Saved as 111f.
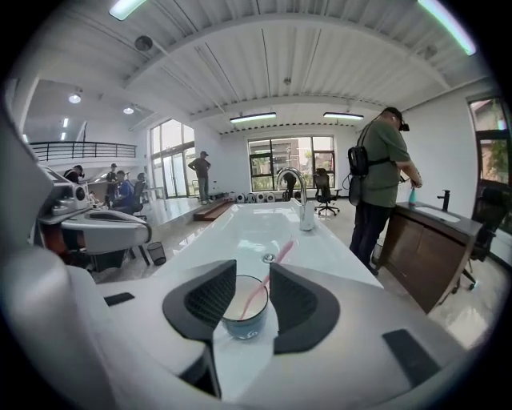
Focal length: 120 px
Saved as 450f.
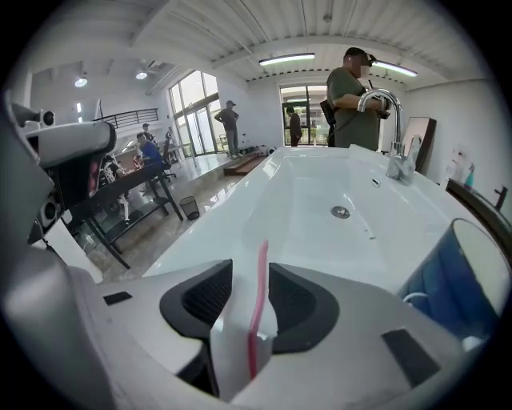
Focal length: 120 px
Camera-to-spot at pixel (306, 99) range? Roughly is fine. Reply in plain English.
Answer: It's 3.0 meters away.
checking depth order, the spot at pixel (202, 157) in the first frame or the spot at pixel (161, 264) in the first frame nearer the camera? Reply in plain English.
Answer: The spot at pixel (161, 264) in the first frame, I think.
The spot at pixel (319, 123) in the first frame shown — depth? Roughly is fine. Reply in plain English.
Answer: About 3.6 meters from the camera.
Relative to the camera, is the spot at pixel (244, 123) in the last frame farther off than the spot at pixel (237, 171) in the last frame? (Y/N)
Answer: Y
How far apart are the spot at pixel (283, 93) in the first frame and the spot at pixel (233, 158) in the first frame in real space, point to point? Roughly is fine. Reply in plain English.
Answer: About 2.9 meters apart.
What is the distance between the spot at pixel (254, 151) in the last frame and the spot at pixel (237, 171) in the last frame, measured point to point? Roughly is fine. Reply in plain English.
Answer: Estimated: 1.9 meters.
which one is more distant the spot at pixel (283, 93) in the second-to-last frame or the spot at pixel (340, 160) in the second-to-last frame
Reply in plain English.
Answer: I think the spot at pixel (340, 160) in the second-to-last frame.
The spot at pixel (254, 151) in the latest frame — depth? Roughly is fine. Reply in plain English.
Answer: The camera is 4.3 meters from the spot at pixel (254, 151) in the latest frame.
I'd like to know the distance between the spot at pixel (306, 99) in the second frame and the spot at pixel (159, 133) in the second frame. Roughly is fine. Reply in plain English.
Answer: Roughly 7.7 meters.
